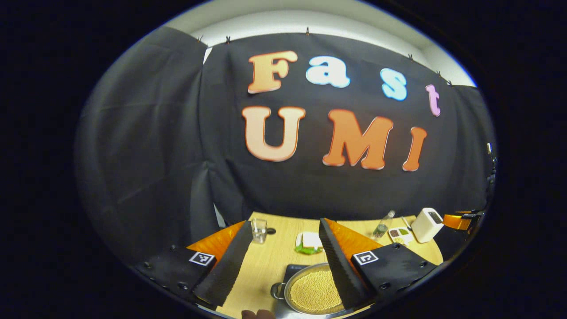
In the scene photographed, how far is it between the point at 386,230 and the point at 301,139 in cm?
60.6

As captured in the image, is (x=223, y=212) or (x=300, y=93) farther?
(x=223, y=212)

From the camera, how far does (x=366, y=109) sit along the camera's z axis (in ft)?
1.773

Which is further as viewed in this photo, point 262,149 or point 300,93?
point 262,149

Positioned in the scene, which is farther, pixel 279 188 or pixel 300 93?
pixel 279 188

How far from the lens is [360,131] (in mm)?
570

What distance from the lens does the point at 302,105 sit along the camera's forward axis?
0.590 meters

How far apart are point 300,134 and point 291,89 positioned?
0.250 meters

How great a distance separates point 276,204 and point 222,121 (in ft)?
1.993

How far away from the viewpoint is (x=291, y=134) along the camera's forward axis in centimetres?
64.4

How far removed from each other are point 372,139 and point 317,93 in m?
0.355

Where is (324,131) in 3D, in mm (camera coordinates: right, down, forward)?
(184, -154, 609)

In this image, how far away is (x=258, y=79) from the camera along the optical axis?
0.580 metres

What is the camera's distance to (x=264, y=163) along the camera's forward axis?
731 millimetres

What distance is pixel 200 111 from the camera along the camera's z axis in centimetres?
68.9

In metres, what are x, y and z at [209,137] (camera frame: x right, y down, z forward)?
(-0.438, -0.163, 0.742)

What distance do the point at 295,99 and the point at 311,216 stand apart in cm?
69.8

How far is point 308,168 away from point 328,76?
0.512 metres

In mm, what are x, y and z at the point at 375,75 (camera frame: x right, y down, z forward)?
(460, -491, 469)

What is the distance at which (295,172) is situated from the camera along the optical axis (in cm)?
67.9

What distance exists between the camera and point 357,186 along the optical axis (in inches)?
25.24
